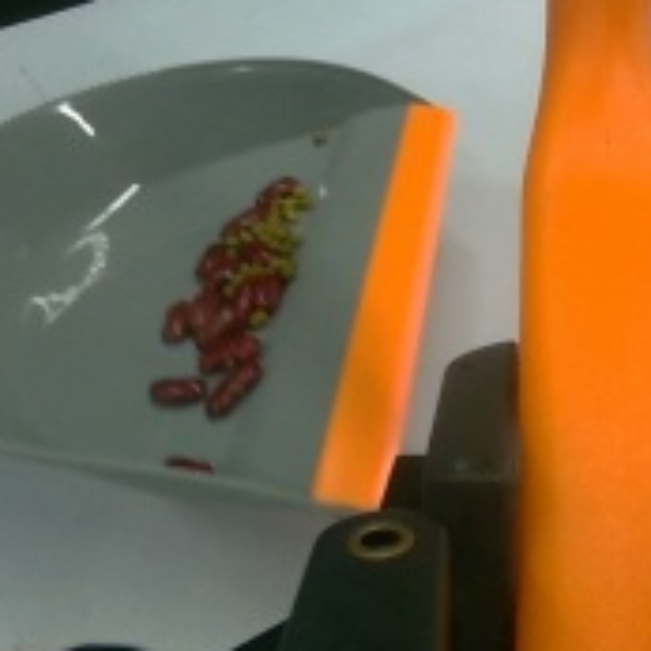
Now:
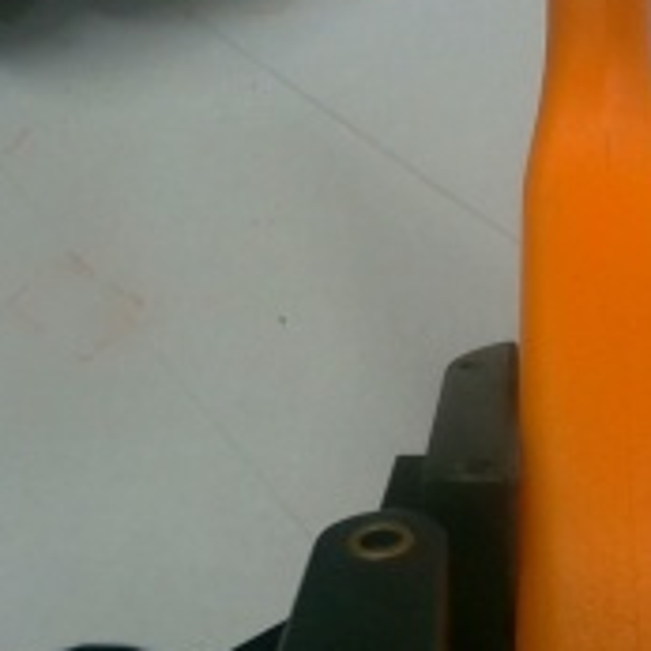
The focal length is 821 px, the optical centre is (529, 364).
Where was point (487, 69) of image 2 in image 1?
hidden
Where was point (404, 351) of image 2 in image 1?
out of view
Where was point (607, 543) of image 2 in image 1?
moved
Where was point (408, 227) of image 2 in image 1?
out of view
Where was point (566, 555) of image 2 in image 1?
moved
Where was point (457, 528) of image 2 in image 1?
on the gripper
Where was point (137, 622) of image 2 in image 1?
out of view
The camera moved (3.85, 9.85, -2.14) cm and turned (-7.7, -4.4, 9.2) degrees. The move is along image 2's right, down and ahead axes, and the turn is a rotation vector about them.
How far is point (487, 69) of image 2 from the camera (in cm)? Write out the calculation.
In image 1: hidden, so can't triangulate
Estimated depth ≈ 27.0 cm
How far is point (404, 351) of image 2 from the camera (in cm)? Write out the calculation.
In image 1: out of view, so can't triangulate
Estimated depth ≈ 21.4 cm
